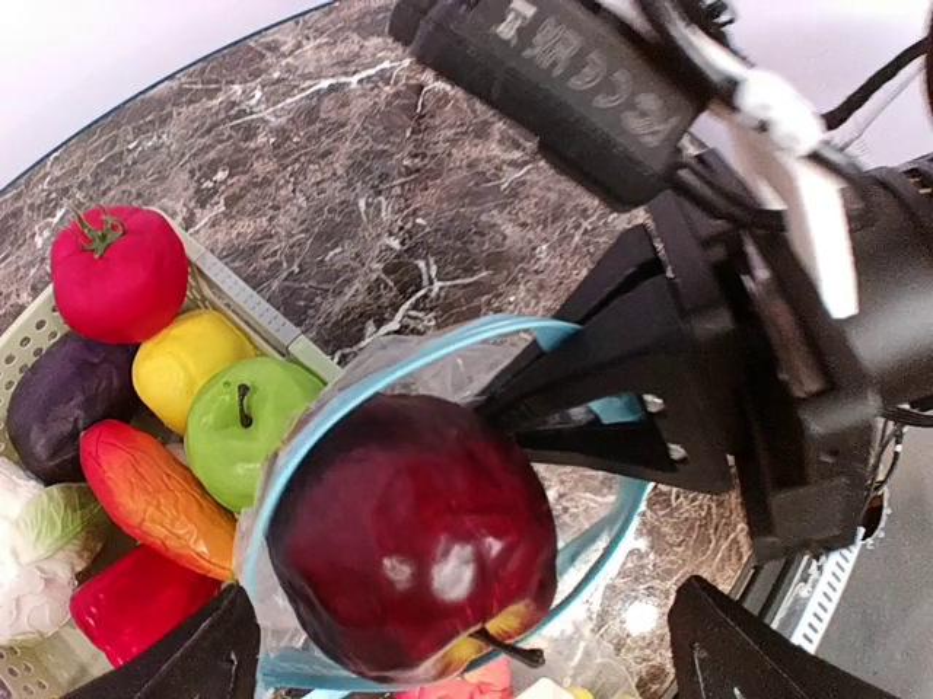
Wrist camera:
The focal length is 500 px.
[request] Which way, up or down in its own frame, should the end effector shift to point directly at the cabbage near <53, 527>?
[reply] It's down.
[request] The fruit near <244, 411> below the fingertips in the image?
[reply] No.
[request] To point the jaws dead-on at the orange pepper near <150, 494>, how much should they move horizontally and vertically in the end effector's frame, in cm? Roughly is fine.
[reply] You'd move 14 centimeters left and 5 centimeters down.
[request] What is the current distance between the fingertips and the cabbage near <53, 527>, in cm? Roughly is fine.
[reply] It's 24 centimeters.
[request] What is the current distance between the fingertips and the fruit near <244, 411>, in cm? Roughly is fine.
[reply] It's 15 centimeters.
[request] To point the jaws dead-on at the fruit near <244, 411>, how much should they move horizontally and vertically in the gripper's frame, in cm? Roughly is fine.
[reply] Shift 10 centimeters left and 2 centimeters down.
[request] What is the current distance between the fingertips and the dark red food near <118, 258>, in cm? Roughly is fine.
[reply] It's 22 centimeters.
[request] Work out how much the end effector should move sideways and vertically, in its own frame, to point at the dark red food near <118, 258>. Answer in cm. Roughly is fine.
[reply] Shift 17 centimeters left and 5 centimeters up.
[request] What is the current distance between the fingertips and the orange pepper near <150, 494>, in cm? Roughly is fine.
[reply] It's 18 centimeters.
